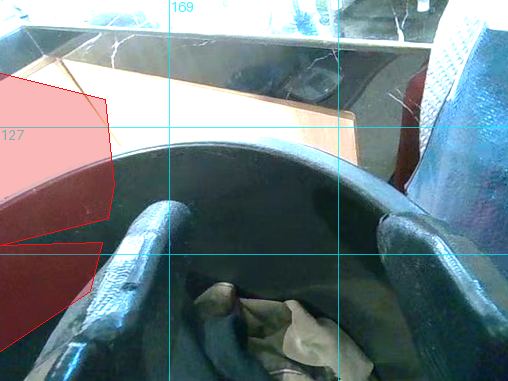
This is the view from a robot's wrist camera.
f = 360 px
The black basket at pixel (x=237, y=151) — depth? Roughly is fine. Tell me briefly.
Depth: 172 millimeters.

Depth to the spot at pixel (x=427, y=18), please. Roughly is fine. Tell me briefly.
Around 330 millimeters.

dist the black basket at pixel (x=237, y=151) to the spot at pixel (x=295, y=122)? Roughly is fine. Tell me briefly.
Around 364 millimeters.

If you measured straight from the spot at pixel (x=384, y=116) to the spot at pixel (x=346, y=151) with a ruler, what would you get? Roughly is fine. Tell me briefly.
~94 millimeters

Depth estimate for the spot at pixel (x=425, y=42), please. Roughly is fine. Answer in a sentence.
The camera is 311 millimeters from the spot at pixel (x=425, y=42).

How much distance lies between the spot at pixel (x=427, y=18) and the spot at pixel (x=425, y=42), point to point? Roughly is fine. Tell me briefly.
About 39 millimeters apart.

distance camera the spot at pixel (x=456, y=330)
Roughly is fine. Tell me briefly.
About 65 millimeters.

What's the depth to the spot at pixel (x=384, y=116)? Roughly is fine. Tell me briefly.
Around 401 millimeters.

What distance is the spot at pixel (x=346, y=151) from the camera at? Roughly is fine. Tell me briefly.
Around 488 millimeters.

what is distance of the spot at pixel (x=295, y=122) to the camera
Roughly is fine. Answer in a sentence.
The depth is 520 millimeters.

